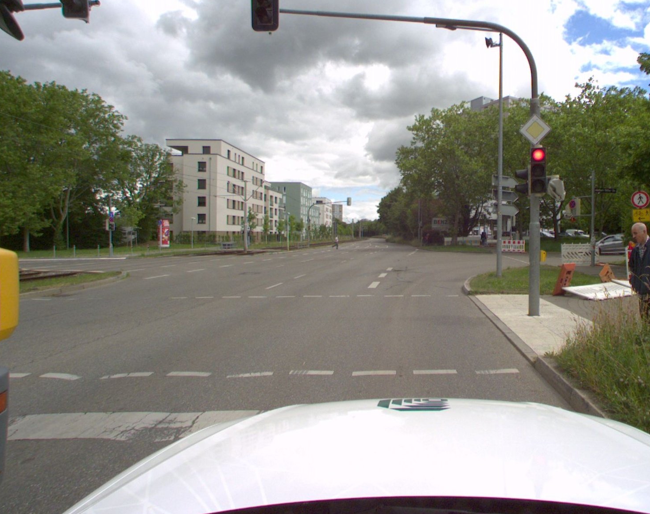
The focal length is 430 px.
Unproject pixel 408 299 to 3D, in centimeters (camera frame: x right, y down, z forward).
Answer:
(204, 102, 1017)

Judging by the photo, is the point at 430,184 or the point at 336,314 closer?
the point at 336,314

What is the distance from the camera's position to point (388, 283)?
1361 centimetres

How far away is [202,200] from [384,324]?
72.9 meters

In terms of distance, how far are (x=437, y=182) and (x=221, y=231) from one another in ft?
149

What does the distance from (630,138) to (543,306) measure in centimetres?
1312

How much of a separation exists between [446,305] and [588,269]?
10.7m

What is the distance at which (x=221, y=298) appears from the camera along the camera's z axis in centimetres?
1165

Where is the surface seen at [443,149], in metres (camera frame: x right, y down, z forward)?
(11.87, -10.48, 40.80)

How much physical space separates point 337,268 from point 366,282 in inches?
254

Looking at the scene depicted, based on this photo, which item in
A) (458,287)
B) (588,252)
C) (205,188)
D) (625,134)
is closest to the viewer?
(458,287)

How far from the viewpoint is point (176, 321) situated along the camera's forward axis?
861 centimetres

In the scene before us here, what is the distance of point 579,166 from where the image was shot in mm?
31769

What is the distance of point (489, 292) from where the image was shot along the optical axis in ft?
34.3

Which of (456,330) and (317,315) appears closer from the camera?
(456,330)

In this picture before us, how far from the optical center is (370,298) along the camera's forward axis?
10.5 m

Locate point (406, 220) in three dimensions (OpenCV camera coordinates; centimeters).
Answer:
(1248, -541, 6302)

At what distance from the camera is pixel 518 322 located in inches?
269

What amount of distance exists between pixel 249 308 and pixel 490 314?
5.22m

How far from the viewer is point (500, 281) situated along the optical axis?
11489 millimetres

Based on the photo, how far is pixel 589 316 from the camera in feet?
12.0

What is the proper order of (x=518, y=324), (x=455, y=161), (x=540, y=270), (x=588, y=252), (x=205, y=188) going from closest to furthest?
(x=518, y=324) < (x=540, y=270) < (x=588, y=252) < (x=455, y=161) < (x=205, y=188)

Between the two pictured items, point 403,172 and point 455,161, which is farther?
point 403,172
